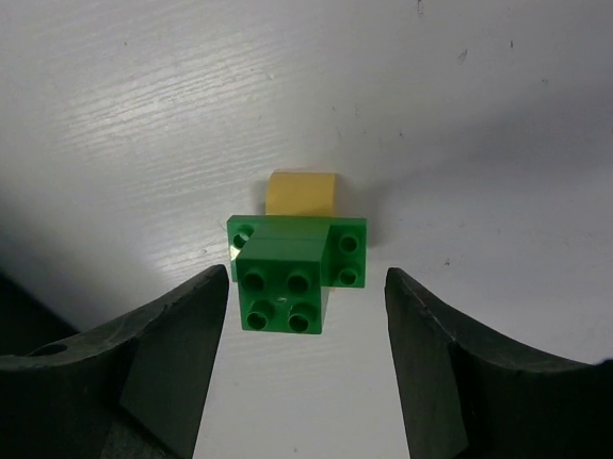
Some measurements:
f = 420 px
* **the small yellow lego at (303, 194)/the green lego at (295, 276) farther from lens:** The small yellow lego.
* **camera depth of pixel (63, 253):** 24.4 cm.
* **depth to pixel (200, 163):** 21.3 cm.
